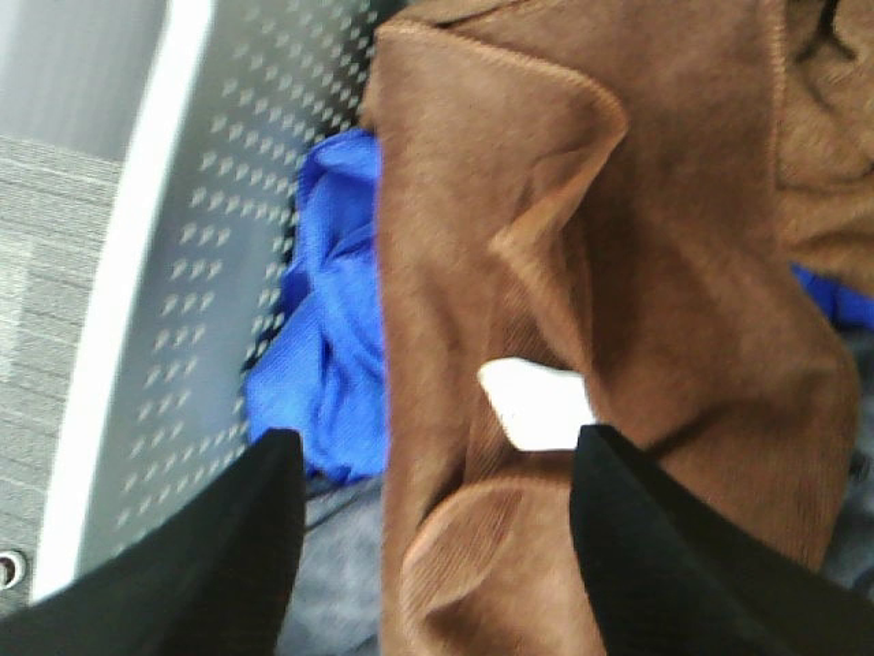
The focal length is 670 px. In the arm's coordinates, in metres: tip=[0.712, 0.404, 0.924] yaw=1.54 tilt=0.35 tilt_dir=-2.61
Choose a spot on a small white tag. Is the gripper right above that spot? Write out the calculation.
Small white tag: pixel (536, 402)
Going straight down, the gripper lands at: (479, 392)
Offset right in the image ≈ 0.017 m
Offset up in the image ≈ 0.000 m
Image right, in the arm's axes = (cos(yaw), sin(yaw)) = (cos(1.54), sin(1.54)) = (0.031, 1.000)
Image up, in the arm's axes = (-sin(yaw), cos(yaw)) = (-1.000, 0.031)
Move = offset right · image right + offset up · image up = 0.017 · (0.031, 1.000) + 0.000 · (-1.000, 0.031) = (0.001, 0.017) m
New position = tip + move = (0.712, 0.404) + (0.001, 0.017) = (0.713, 0.421) m
Distance to move = √(0.001² + 0.017²) = 0.017 m
Lined up (within 0.02 m)? 0.017 < 0.02, so yes
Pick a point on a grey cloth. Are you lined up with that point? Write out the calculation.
Grey cloth: pixel (343, 576)
Going straight down, the gripper lands at: (479, 392)
Offset right in the image ≈ -0.050 m
Offset up in the image ≈ -0.075 m
Image right, in the arm's axes = (cos(yaw), sin(yaw)) = (cos(1.54), sin(1.54)) = (0.031, 1.000)
Image up, in the arm's axes = (-sin(yaw), cos(yaw)) = (-1.000, 0.031)
Move = offset right · image right + offset up · image up = -0.050 · (0.031, 1.000) + (-0.075) · (-1.000, 0.031) = (0.073, -0.052) m
New position = tip + move = (0.712, 0.404) + (0.073, -0.052) = (0.785, 0.352) m
Distance to move = √(0.073² + (-0.052)²) = 0.090 m
Lined up (within 0.02 m)? 0.090 ≥ 0.02, so no
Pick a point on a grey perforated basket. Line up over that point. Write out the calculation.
Grey perforated basket: pixel (232, 233)
Going straight down, the gripper lands at: (479, 392)
Offset right in the image ≈ -0.079 m
Offset up in the image ≈ 0.045 m
Image right, in the arm's axes = (cos(yaw), sin(yaw)) = (cos(1.54), sin(1.54)) = (0.031, 1.000)
Image up, in the arm's axes = (-sin(yaw), cos(yaw)) = (-1.000, 0.031)
Move = offset right · image right + offset up · image up = -0.079 · (0.031, 1.000) + 0.045 · (-1.000, 0.031) = (-0.047, -0.078) m
New position = tip + move = (0.712, 0.404) + (-0.047, -0.078) = (0.665, 0.326) m
Distance to move = √((-0.047)² + (-0.078)²) = 0.091 m
Lined up before the move (within 0.02 m)? 0.091 ≥ 0.02, so no
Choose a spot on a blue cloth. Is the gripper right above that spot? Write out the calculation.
Blue cloth: pixel (328, 340)
Going straight down, the gripper lands at: (479, 392)
Offset right in the image ≈ -0.061 m
Offset up in the image ≈ 0.006 m
Image right, in the arm's axes = (cos(yaw), sin(yaw)) = (cos(1.54), sin(1.54)) = (0.031, 1.000)
Image up, in the arm's axes = (-sin(yaw), cos(yaw)) = (-1.000, 0.031)
Move = offset right · image right + offset up · image up = -0.061 · (0.031, 1.000) + 0.006 · (-1.000, 0.031) = (-0.008, -0.061) m
New position = tip + move = (0.712, 0.404) + (-0.008, -0.061) = (0.704, 0.343) m
Distance to move = √((-0.008)² + (-0.061)²) = 0.062 m
Lined up (within 0.02 m)? 0.062 ≥ 0.02, so no
